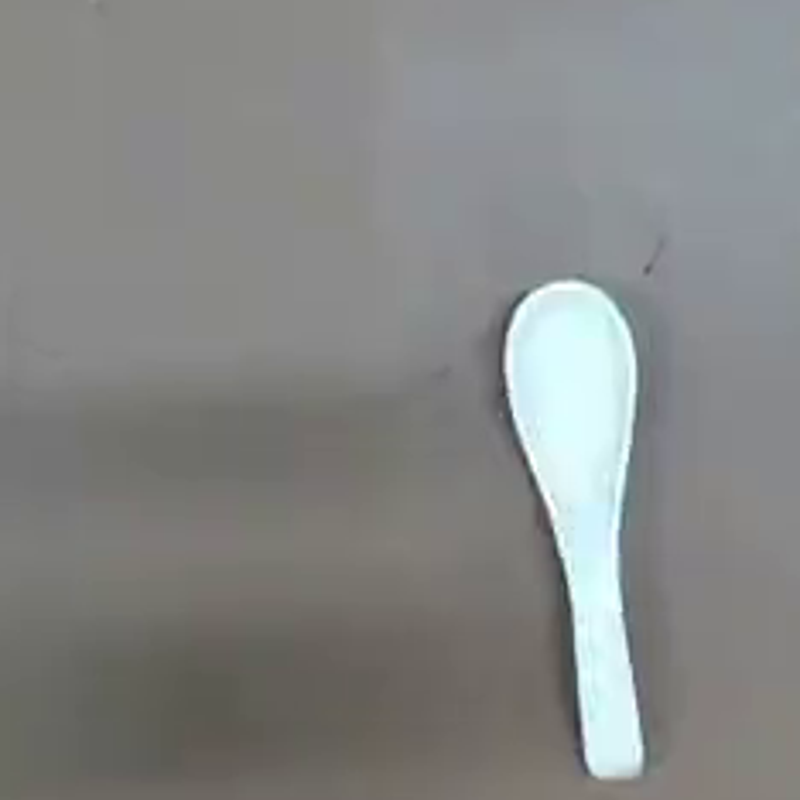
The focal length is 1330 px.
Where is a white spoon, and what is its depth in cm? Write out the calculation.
Pixel: (569, 343)
Opposite edges: (570, 281), (578, 719)
Span in pixels = √((578 − 570)² + (719 − 281)²) = 438 px
True span ≈ 12.9 cm
Distance from the camera = focal length × true span ÷ span in pixels = 1330 × 12.9 ÷ 438 = 39.2 cm
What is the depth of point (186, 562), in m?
0.384
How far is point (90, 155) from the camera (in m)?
0.371
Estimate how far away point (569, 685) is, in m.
0.386
